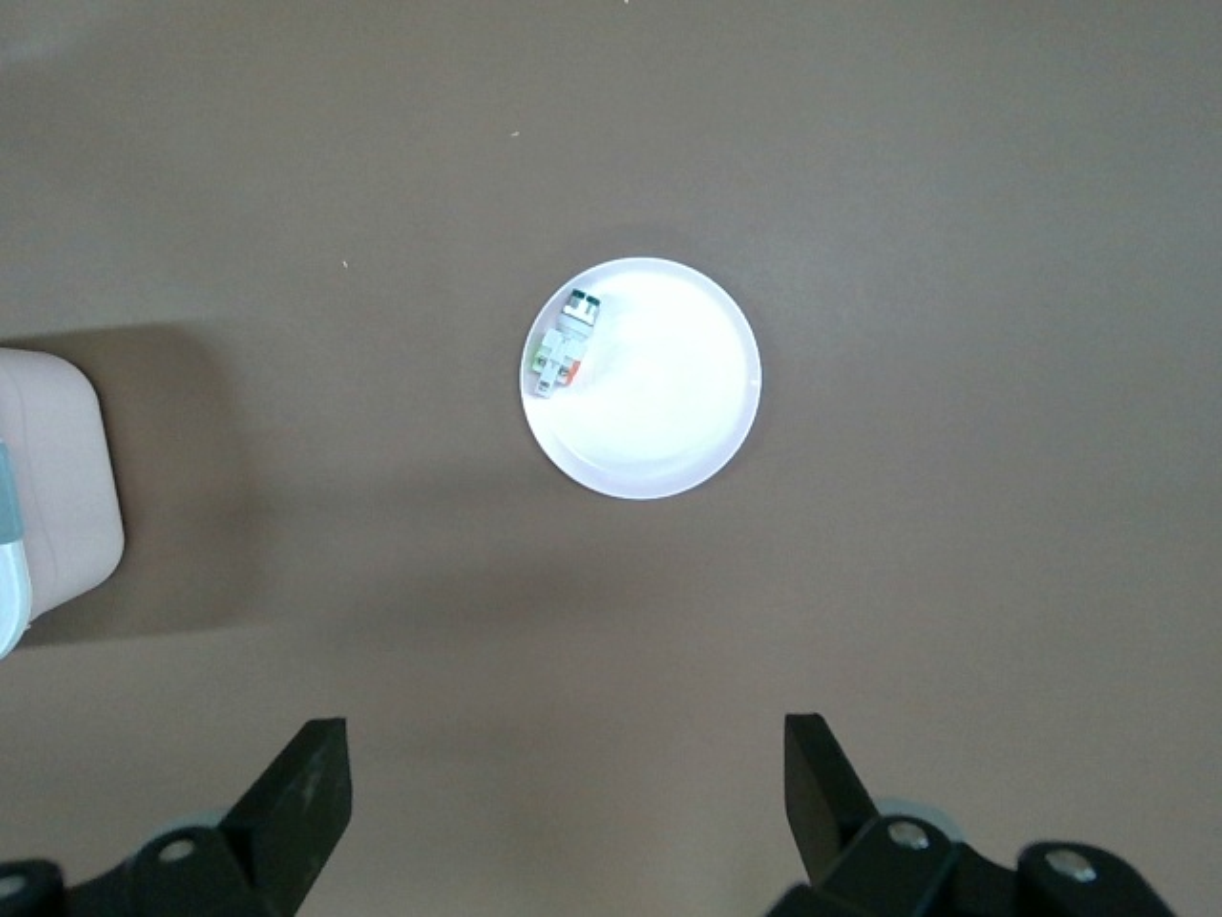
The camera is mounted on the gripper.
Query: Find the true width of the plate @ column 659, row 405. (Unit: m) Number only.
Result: 0.184
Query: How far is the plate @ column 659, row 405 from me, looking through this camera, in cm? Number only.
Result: 58.2
